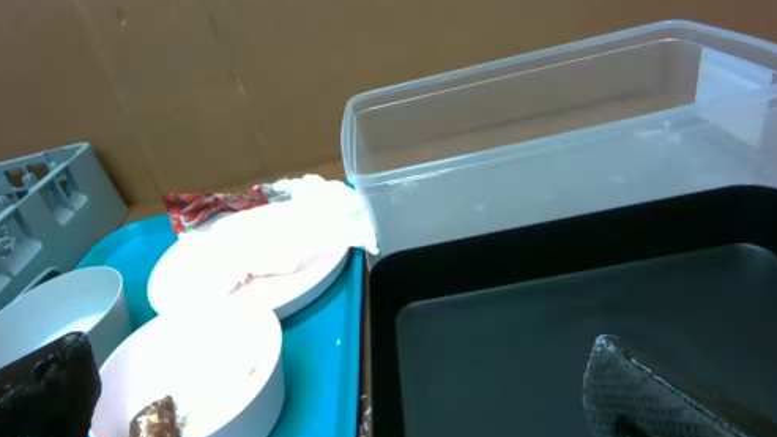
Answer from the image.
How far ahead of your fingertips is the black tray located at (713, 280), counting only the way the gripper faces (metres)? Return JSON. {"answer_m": 0.192}
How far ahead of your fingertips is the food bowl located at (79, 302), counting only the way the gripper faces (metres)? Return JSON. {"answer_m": 0.288}
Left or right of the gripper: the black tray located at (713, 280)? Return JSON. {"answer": "right"}
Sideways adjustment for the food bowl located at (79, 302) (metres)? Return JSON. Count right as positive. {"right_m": -0.230}
